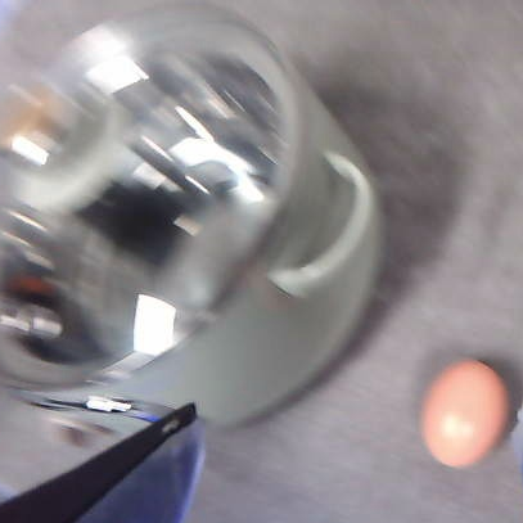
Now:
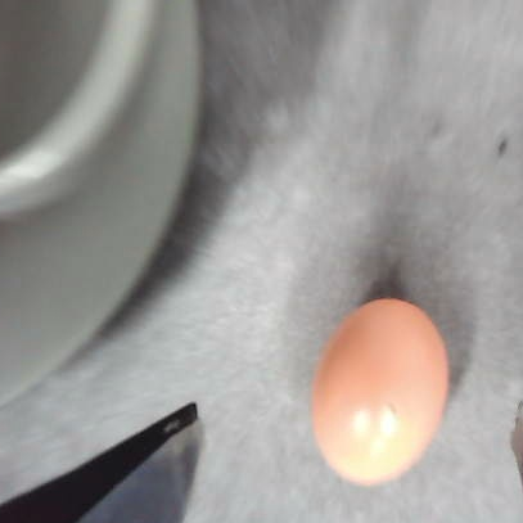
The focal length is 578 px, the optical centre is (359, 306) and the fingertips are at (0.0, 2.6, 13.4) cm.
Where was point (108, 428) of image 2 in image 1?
[307, 441]
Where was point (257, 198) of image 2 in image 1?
[404, 313]
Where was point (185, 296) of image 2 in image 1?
[359, 367]
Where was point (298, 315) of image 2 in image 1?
[422, 378]
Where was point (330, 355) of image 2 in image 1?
[434, 394]
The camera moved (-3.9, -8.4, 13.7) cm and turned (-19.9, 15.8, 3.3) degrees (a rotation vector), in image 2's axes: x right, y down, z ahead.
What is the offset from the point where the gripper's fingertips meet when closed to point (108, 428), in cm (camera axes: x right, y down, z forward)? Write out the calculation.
Same point in image 1: (307, 441)
Lens distortion: small
Corrected for the turn = (307, 441) rotated by (19.9, -15.8, -3.3) degrees = (142, 246)
Disparity in y = 246 - 428 = -182 px
Pixels from centre = 246 - 306 = -60 px
Depth = (focal length × move down - pixels from centre × move ahead) / disparity = (578 × (-8.4) - (-60) × 13.7) / (-182) = (-4855.2 - (-822)) / (-182) = -4033.2 / (-182) = 22.2 cm
Right of the camera = (x - centre x) × depth / focal length = (108 - 359) × 22.2 / 578 = -9.6 cm
Down from the camera = (y - centre y) × depth / focal length = (428 - 306) × 22.2 / 578 = 4.7 cm
From the fingertips = (right, down, depth) - fingertips = (-9.6, 4.7, 22.2) - (0.0, 2.6, 13.4) = (-9.6, 2.1, 8.8) cm
Between the fingers? no
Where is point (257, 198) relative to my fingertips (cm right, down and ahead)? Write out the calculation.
Same point in image 1: (404, 313)
Lens distortion: small
Corrected for the turn = (404, 313) rotated by (19.9, -15.8, -3.3) degrees = (233, 104)
Disparity in y = 104 - 198 = -94 px
Pixels from centre = 104 - 306 = -202 px
Depth = (focal length × move down - pixels from centre × move ahead) / disparity = (578 × (-8.4) - (-202) × 13.7) / (-94) = (-4855.2 - (-2767.4)) / (-94) = -2087.8 / (-94) = 22.2 cm
Right of the camera = (x - centre x) × depth / focal length = (257 - 359) × 22.2 / 578 = -3.9 cm
Down from the camera = (y - centre y) × depth / focal length = (198 - 306) × 22.2 / 578 = -4.1 cm
From the fingertips = (right, down, depth) - fingertips = (-3.9, -4.1, 22.2) - (0.0, 2.6, 13.4) = (-3.9, -6.7, 8.8) cm
Between the fingers? no
